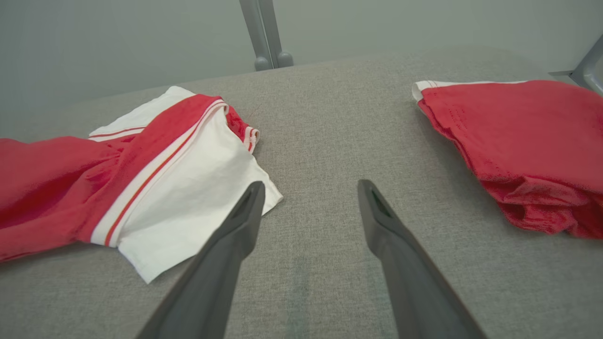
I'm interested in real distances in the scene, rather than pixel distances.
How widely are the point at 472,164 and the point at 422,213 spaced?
4.9cm

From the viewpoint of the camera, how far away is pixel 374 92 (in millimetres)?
271

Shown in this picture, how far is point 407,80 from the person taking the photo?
0.281m

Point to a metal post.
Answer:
(259, 34)

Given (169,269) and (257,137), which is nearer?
(169,269)

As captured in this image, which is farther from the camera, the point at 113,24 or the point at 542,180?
the point at 113,24

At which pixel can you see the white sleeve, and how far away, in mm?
[188,198], 185 mm

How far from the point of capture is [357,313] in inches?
5.76

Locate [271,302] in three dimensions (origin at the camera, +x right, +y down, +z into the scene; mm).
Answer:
(-20, 89, 153)

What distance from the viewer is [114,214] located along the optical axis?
0.180m

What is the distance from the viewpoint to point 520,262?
0.500 feet

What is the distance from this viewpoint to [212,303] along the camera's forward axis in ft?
0.200

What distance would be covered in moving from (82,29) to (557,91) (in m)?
0.787

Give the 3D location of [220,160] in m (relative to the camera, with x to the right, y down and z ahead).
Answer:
(-0.066, -0.007, 0.191)

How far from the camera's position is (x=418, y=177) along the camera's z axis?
7.71 inches

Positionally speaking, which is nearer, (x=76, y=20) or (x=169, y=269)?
(x=169, y=269)

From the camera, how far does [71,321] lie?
163 millimetres

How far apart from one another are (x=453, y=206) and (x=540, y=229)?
0.171 ft

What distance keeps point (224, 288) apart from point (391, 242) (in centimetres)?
5.4
